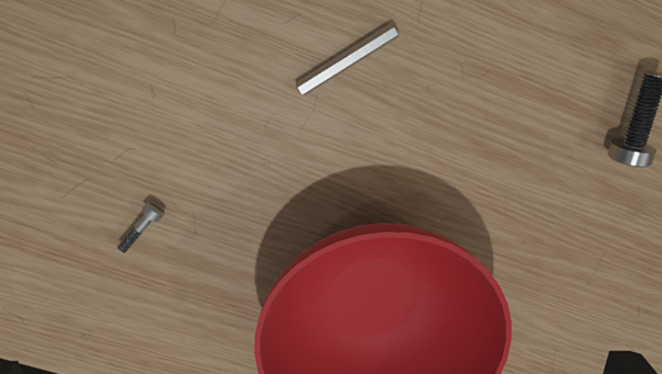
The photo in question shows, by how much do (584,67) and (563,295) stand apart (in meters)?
0.141

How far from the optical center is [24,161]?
0.348 metres

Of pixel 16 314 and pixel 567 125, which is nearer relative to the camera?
pixel 567 125

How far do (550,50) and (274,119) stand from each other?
0.148 metres

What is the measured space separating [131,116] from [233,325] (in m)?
0.141

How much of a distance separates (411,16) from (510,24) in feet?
0.168

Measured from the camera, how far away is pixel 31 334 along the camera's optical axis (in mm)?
391

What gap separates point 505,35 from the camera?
0.338 meters

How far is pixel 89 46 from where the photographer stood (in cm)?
32.7

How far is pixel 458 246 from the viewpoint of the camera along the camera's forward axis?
13.01 inches

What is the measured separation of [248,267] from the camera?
382 millimetres

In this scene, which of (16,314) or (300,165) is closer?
(300,165)

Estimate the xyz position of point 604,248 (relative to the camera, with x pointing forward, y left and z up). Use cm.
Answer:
(39.2, -16.2, -3.7)

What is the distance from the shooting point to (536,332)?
1.357 ft

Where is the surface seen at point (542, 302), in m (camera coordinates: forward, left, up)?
(0.405, -0.130, -0.071)

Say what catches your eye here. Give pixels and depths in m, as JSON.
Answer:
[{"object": "bowl", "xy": [382, 327], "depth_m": 0.400}, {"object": "bolt", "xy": [142, 223], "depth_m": 0.357}]

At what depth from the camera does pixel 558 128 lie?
360 mm
